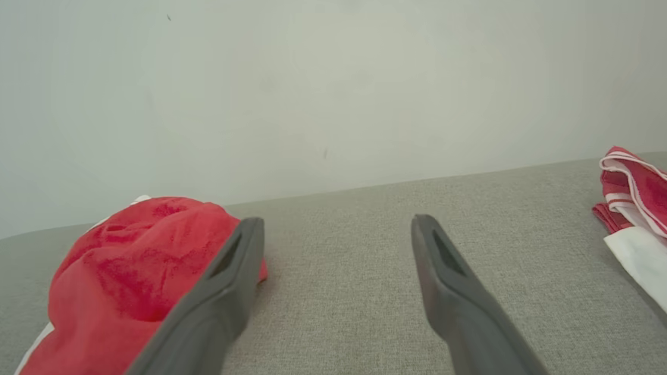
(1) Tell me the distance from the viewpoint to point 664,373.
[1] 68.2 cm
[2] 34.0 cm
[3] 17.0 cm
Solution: 3
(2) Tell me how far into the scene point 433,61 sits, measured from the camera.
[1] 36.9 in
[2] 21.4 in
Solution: 2
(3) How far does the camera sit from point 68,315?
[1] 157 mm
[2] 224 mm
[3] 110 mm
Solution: 2
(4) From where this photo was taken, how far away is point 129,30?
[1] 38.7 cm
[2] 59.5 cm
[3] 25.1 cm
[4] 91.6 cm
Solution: 2
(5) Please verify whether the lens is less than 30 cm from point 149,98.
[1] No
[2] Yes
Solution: 1
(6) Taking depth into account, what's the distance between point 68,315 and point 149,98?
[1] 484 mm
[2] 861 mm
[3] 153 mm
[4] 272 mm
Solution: 1
